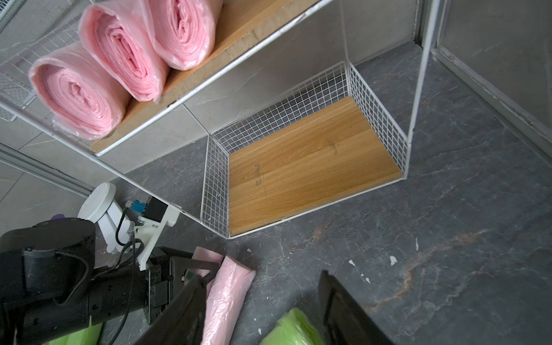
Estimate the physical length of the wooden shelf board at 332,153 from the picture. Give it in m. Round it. ~0.29 m
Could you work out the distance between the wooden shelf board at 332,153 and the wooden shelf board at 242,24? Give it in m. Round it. ~0.25 m
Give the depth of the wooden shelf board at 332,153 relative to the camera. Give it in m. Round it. ~0.34 m
